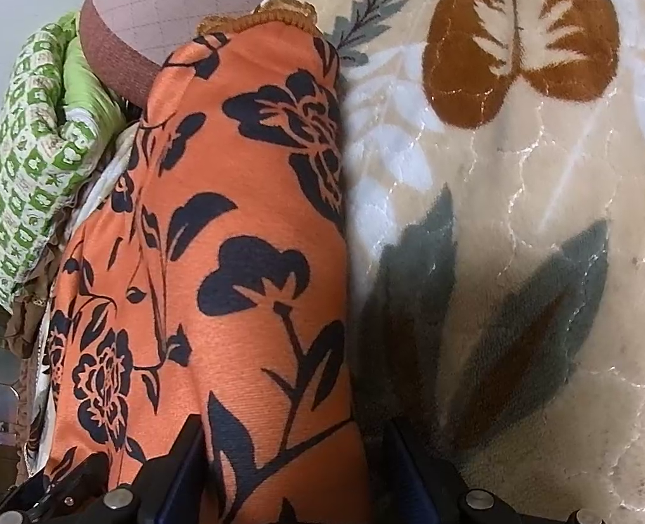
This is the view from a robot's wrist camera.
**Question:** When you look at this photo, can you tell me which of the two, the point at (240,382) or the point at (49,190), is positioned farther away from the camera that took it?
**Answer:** the point at (49,190)

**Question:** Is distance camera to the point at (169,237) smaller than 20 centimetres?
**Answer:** yes

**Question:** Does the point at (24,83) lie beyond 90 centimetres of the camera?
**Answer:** no

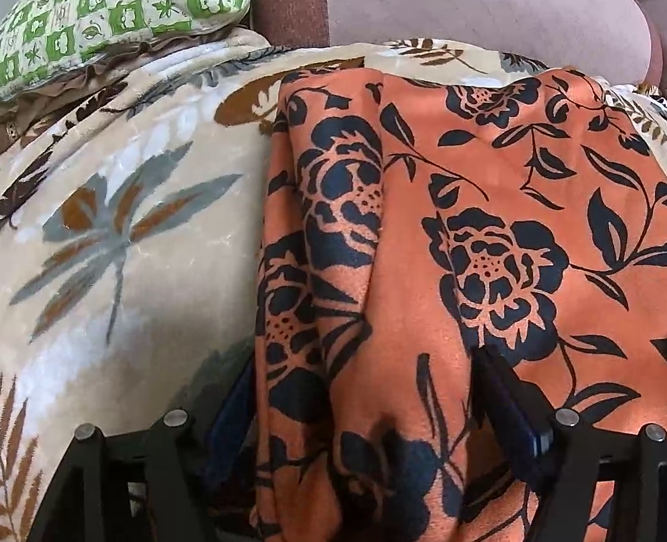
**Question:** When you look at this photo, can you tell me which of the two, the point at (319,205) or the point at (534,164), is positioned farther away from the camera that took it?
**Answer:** the point at (534,164)

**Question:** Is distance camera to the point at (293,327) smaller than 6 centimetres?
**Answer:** no

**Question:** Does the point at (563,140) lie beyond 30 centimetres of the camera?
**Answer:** no

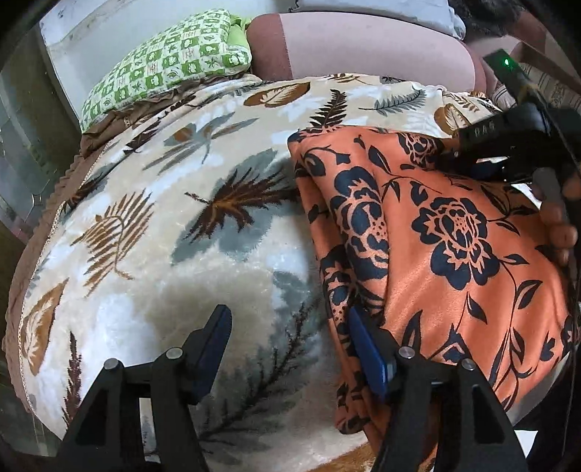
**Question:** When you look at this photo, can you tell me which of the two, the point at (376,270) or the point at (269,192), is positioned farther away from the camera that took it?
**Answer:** the point at (269,192)

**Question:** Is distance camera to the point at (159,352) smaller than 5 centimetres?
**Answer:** no

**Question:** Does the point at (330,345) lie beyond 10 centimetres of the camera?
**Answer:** yes

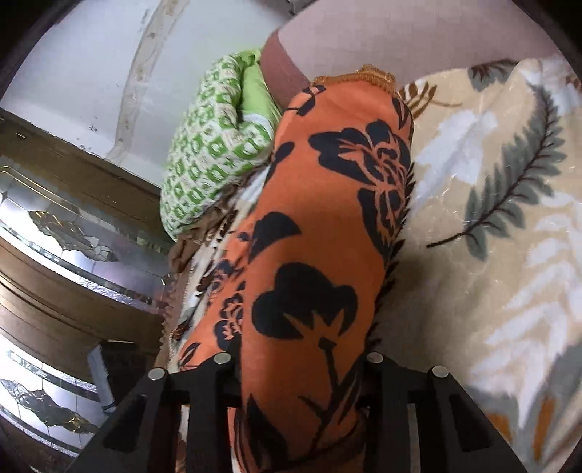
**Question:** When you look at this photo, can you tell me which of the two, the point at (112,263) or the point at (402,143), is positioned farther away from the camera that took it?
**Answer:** the point at (112,263)

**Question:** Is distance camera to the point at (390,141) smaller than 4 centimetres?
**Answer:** no

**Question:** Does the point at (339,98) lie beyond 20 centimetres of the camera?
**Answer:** no

